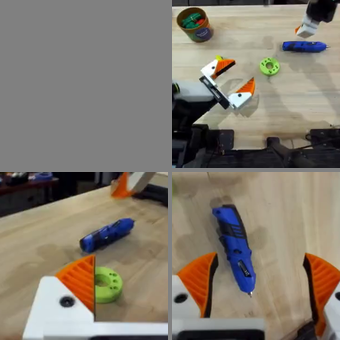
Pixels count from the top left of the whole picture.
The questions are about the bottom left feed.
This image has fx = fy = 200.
Prompt: Width of the blue screwdriver at (106,235) greater than 4 inches?
Response: no

Prompt: Which is nearer to us in this shot, the blue screwdriver at (106,235) or the lime-green disc at (107,284)? Answer in a sentence.
Response: When the blue screwdriver at (106,235) and the lime-green disc at (107,284) are compared by distance to the camera, the closer is the lime-green disc.

